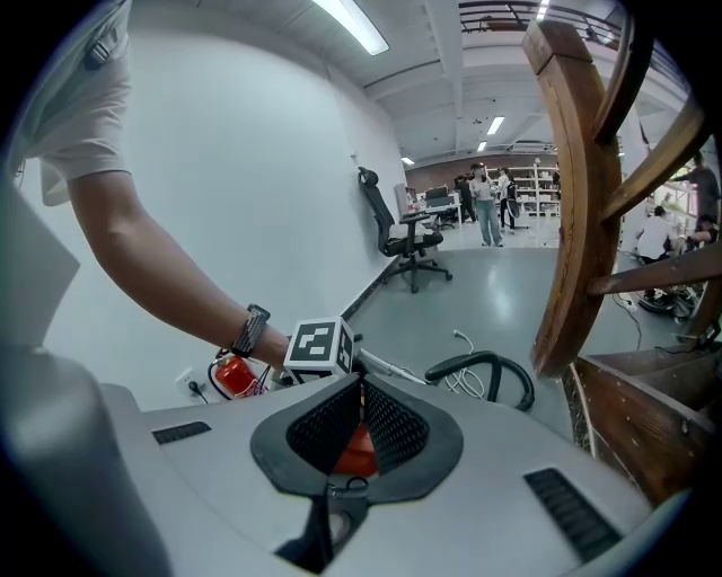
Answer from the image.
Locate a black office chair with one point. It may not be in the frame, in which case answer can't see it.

(406,243)

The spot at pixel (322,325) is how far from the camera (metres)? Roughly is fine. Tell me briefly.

Depth: 0.2 m.

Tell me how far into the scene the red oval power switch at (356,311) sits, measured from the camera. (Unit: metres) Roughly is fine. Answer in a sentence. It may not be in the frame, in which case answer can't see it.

can't see it

